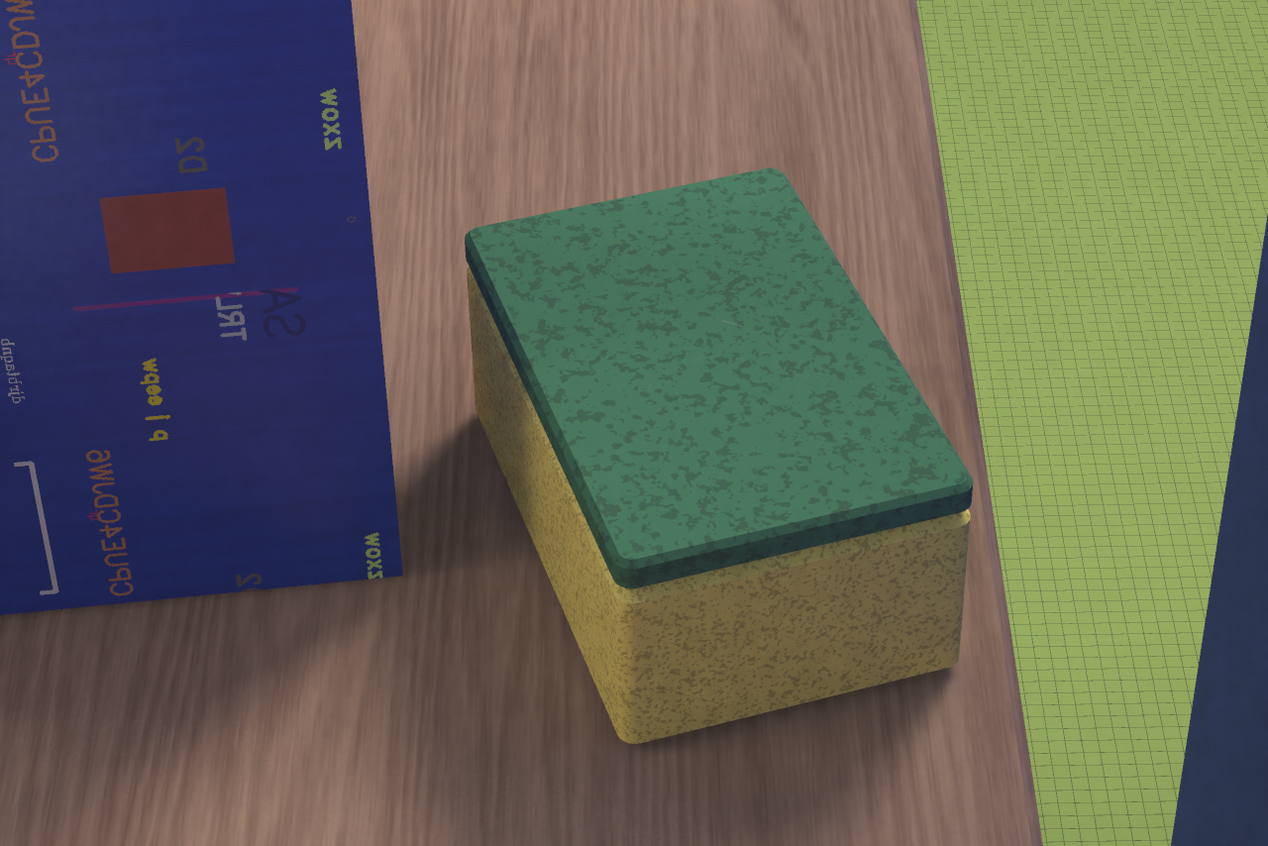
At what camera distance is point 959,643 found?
474 millimetres

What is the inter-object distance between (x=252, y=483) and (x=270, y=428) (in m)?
0.012

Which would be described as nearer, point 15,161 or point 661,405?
point 15,161

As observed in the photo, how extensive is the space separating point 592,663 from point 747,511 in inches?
1.66

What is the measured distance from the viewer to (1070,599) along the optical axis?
6.014ft

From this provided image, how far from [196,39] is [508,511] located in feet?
0.384

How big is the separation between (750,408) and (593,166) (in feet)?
0.428

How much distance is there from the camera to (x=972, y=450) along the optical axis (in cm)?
51.9

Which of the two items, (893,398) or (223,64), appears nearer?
(223,64)

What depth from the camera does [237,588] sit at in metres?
0.493

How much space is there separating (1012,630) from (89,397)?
54.83 inches

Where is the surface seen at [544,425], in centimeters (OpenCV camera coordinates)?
(-1.4, 0.0, 47.0)

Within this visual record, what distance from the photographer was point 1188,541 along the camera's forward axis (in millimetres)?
1871

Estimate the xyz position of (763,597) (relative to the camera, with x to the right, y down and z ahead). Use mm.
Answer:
(20, 27, 452)

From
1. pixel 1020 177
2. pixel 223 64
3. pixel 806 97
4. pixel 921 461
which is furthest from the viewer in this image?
pixel 1020 177

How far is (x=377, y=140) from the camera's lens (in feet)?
1.943

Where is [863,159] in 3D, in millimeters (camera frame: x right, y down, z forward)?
(45, -52, 585)

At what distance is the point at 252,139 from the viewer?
436 mm

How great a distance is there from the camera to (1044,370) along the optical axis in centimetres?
200.0

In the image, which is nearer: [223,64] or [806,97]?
[223,64]

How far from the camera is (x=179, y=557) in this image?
0.487 m

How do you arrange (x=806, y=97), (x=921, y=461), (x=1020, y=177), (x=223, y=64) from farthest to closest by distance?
(x=1020, y=177), (x=806, y=97), (x=921, y=461), (x=223, y=64)

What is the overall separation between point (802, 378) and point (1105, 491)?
57.61 inches
